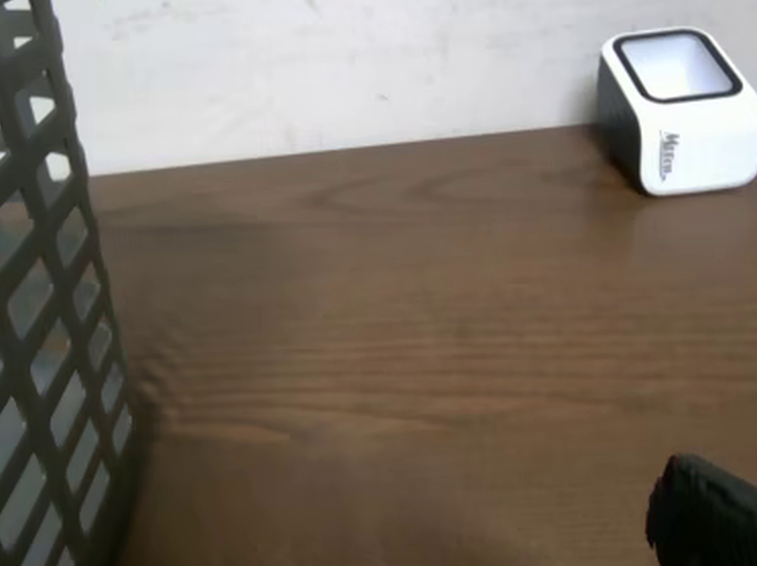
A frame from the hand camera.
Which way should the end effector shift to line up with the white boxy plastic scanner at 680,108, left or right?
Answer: right
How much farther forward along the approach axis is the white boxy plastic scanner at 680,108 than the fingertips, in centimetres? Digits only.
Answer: 36.6
